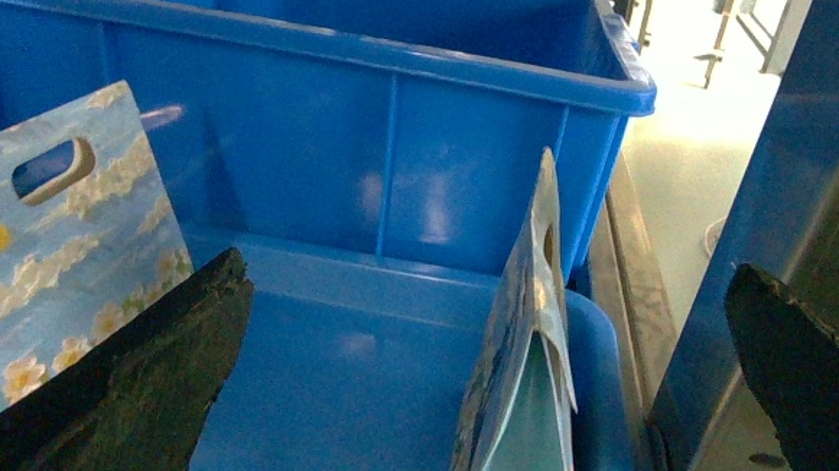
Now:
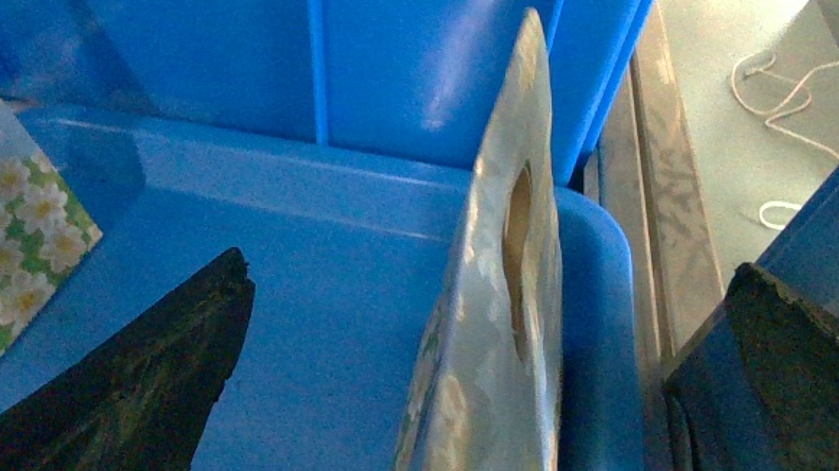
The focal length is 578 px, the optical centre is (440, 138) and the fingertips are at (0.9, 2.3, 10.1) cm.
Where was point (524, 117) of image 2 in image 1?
[549, 201]
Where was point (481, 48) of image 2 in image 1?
[503, 183]
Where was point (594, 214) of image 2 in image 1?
[586, 305]
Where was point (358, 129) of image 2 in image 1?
[407, 244]
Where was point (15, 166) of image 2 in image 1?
[171, 256]
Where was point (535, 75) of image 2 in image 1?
[551, 182]
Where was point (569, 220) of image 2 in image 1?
[568, 310]
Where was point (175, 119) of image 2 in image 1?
[259, 233]
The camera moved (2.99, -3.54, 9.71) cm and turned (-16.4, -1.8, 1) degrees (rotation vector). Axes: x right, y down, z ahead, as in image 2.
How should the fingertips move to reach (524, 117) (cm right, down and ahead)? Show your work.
Same point in image 1: (549, 201)
Lens distortion: small
Corrected for the turn = (549, 201) rotated by (16.4, 1.8, -1) degrees = (569, 32)
Parallax in y = 32 - 117 = -85 px
Pixels from centre = 32 - 138 = -106 px
Depth = (focal length * move down - pixels from centre * move ahead) / parallax = (578 * (-3.54) - (-106) * 9.71) / (-85) = (-2046.12 - (-1029.26)) / (-85) = -1016.86 / (-85) = 12.0 cm
Right of the camera = (x - centre x) * depth / focal length = (524 - 440) * 12.0 / 578 = 1.7 cm
Down from the camera = (y - centre y) * depth / focal length = (117 - 138) * 12.0 / 578 = -0.4 cm
Offset = (right, down, depth) - fingertips = (1.7, -0.4, 12.0) - (0.9, 2.3, 10.1) = (0.8, -2.7, 1.9) cm
Between the fingers? no
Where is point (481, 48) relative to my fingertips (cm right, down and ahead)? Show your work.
Same point in image 1: (503, 183)
Lens distortion: small
Corrected for the turn = (503, 183) rotated by (16.4, 1.8, -1) degrees = (522, 14)
Parallax in x = 522 - 481 = 41 px
Pixels from centre = 522 - 440 = 82 px
Depth = (focal length * move right - pixels from centre * move ahead) / parallax = (578 * 2.99 - 82 * 9.71) / 41 = (1728.22 - 796.22) / 41 = 932 / 41 = 22.7 cm
Right of the camera = (x - centre x) * depth / focal length = (481 - 440) * 22.7 / 578 = 1.6 cm
Down from the camera = (y - centre y) * depth / focal length = (48 - 138) * 22.7 / 578 = -3.5 cm
Offset = (right, down, depth) - fingertips = (1.6, -3.5, 22.7) - (0.9, 2.3, 10.1) = (0.7, -5.8, 12.6) cm
Between the fingers? no
